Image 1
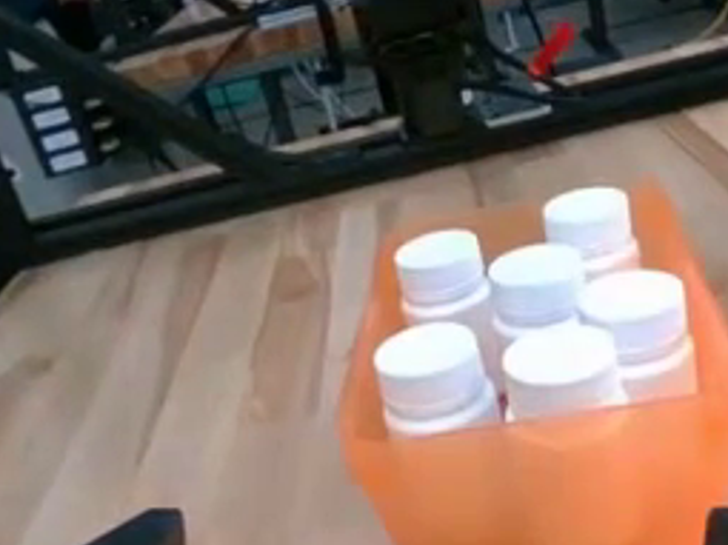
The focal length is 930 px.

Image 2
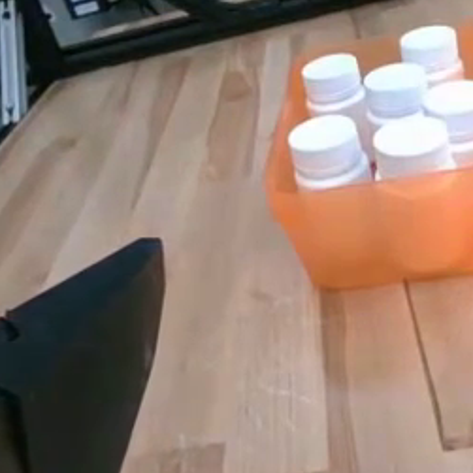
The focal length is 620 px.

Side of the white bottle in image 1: right.
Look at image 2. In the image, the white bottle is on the right.
